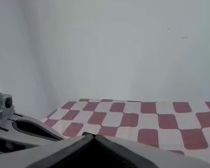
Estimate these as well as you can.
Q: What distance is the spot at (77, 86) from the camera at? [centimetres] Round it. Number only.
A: 138
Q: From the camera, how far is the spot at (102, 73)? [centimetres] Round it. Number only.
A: 121
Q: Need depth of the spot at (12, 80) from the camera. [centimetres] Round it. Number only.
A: 121
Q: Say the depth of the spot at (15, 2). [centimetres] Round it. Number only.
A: 109
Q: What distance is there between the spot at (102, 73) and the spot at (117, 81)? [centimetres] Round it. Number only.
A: 17
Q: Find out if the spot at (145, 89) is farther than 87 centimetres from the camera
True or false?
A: true
